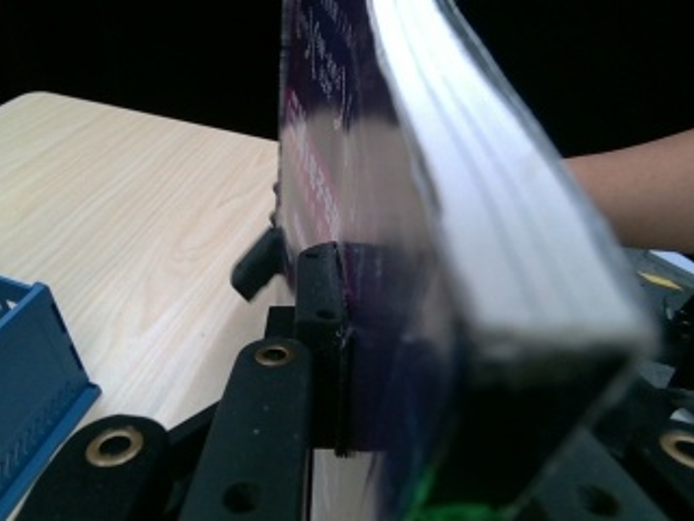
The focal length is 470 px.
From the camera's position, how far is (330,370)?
8.7cm

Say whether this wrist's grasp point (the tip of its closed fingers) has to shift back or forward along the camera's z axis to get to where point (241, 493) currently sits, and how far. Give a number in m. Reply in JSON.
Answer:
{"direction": "back", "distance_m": 0.061}

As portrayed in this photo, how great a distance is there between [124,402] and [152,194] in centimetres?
23.0

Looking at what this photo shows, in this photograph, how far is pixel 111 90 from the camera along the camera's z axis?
1.51 m

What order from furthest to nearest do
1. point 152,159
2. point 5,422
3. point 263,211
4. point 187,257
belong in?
1. point 152,159
2. point 263,211
3. point 187,257
4. point 5,422

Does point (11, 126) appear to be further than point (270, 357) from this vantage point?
Yes

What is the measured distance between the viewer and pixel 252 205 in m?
0.46

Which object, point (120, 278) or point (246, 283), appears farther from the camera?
point (120, 278)

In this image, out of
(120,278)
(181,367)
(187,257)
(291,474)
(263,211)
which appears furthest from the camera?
(263,211)

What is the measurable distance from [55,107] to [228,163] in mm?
255

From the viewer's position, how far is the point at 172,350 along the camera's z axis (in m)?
0.32

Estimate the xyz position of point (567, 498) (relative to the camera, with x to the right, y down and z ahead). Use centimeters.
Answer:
(2.3, 2.5, 5.1)

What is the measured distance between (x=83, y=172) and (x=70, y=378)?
10.80 inches

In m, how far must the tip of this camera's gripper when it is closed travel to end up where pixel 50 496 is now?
0.07

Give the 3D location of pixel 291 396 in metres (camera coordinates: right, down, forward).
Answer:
(-0.008, 0.020, 0.068)

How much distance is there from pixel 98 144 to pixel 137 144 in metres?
0.04

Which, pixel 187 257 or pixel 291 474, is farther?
pixel 187 257

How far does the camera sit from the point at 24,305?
0.719 ft

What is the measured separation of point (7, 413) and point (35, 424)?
0.03m

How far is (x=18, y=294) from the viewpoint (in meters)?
0.24

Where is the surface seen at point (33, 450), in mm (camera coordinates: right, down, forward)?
(-176, 106, 250)

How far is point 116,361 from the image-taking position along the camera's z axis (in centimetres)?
30.9

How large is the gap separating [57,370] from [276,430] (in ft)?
0.83

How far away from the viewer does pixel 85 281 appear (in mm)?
358

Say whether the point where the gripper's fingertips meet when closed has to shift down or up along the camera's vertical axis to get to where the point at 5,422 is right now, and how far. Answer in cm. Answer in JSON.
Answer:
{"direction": "down", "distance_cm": 7.4}

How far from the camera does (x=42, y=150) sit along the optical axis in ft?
1.60

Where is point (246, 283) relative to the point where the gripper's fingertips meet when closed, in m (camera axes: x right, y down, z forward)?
(-0.058, 0.005, 0.144)
